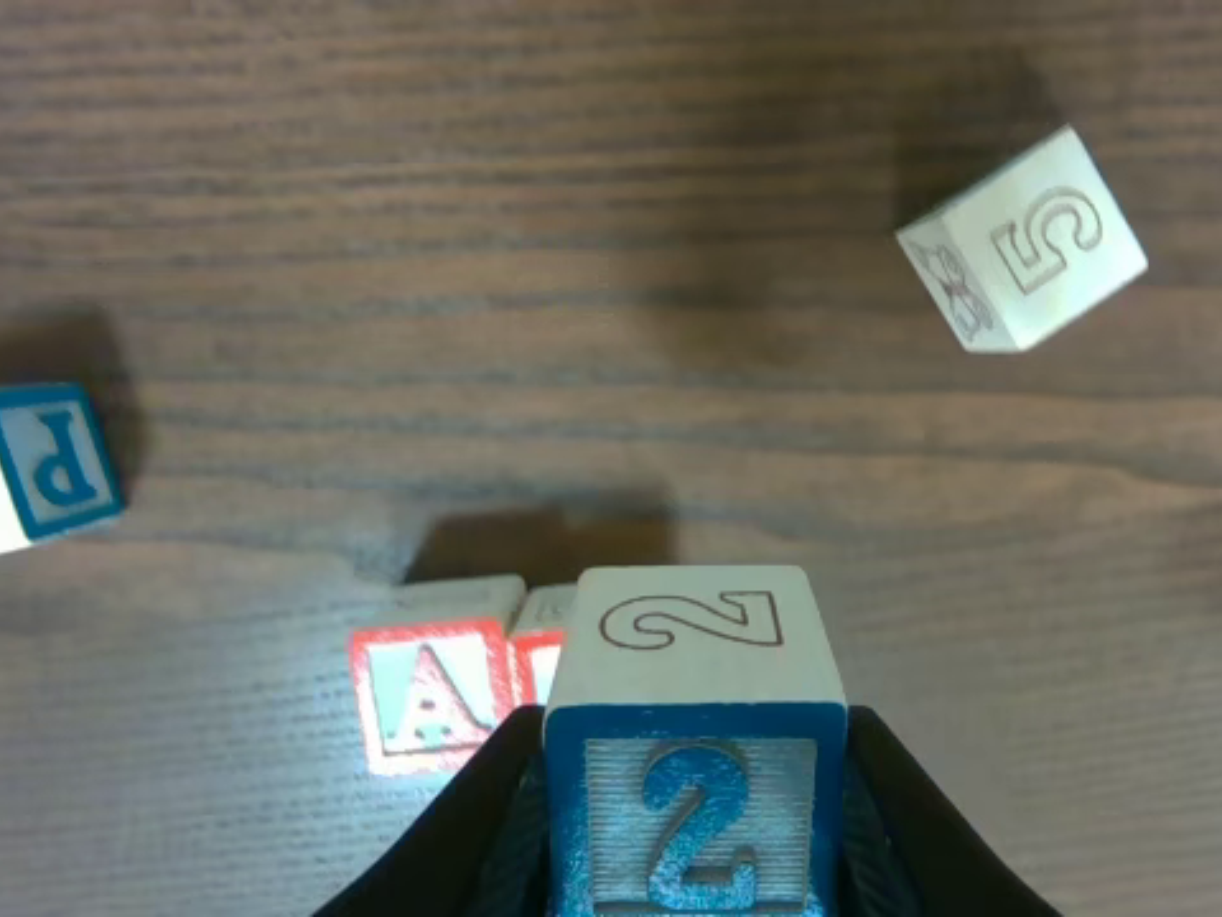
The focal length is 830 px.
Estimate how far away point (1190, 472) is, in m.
0.19
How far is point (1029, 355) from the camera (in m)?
0.18
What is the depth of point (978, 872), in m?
0.06
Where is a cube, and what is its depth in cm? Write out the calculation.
Pixel: (1022, 250)
Endpoints: (983, 181), (1069, 319)
Apparent size = sqrt((1069 - 983)**2 + (319 - 181)**2) = 163 px
Actual size ~ 3.0 cm
Depth = focal length * actual size / apparent size = 830 * 3.0 / 163 = 15.3 cm
